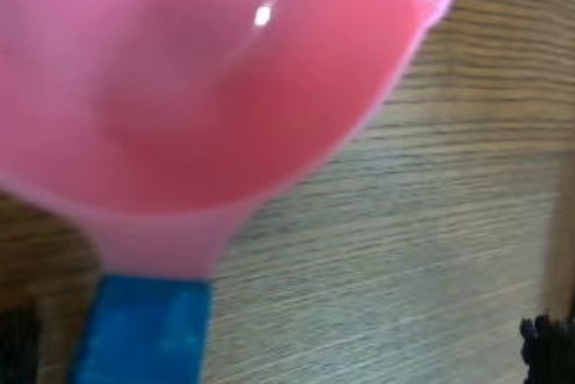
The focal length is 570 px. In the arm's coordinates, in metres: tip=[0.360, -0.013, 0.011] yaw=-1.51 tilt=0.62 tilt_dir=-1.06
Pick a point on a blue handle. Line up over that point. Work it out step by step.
Blue handle: pixel (137, 363)
Spot straight below the gripper: (214, 281)
Offset right in the image ≈ -0.025 m
Offset up in the image ≈ 0.004 m
Image right, in the arm's axes = (cos(yaw), sin(yaw)) = (cos(-1.51), sin(-1.51)) = (0.061, -0.998)
Image up, in the arm's axes = (-sin(yaw), cos(yaw)) = (0.998, 0.061)
Move = offset right × image right + offset up × image up = -0.025 × (0.061, -0.998) + 0.004 × (0.998, 0.061) = (0.002, 0.025) m
New position = tip + move = (0.360, -0.013) + (0.002, 0.025) = (0.362, 0.012) m
Distance to move = √(0.002² + 0.025²) = 0.025 m
Lined up before moving (within 0.02 m)? 0.025 ≥ 0.02, so no
